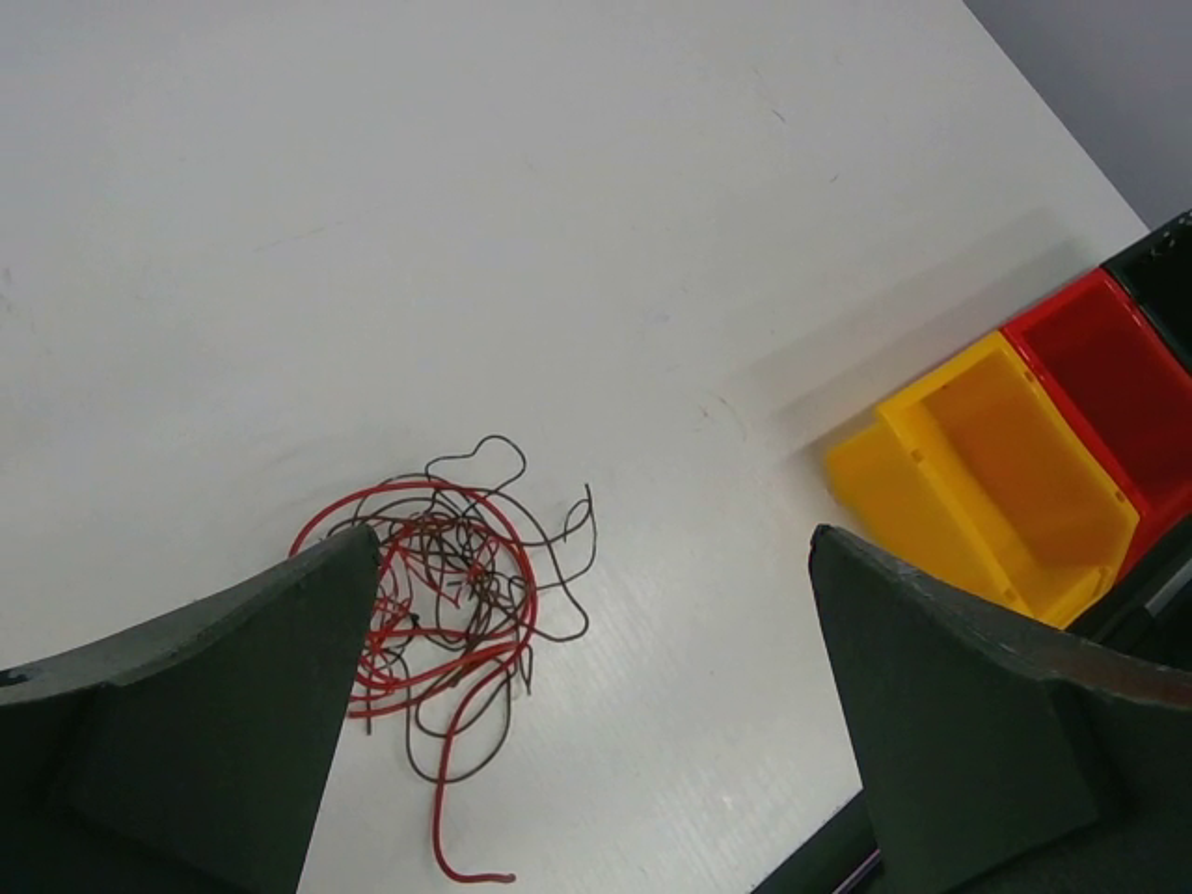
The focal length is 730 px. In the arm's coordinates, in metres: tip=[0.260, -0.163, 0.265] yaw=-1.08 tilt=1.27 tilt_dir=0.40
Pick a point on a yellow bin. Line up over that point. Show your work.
Yellow bin: at (971, 479)
Spot straight below the gripper: (467, 665)
Error right in the image ≈ 0.337 m
Error up in the image ≈ 0.132 m
Image right, in the arm's axes = (cos(yaw), sin(yaw)) = (cos(-1.08), sin(-1.08)) = (0.471, -0.882)
Image up, in the arm's axes = (-sin(yaw), cos(yaw)) = (0.882, 0.471)
Move = error right × image right + error up × image up = 0.337 × (0.471, -0.882) + 0.132 × (0.882, 0.471) = (0.275, -0.235) m
Target = tip + move = (0.260, -0.163) + (0.275, -0.235) = (0.535, -0.398) m
Distance to move = √(0.275² + (-0.235)²) = 0.362 m
Lined up before the move (within 0.02 m)? 0.362 ≥ 0.02, so no
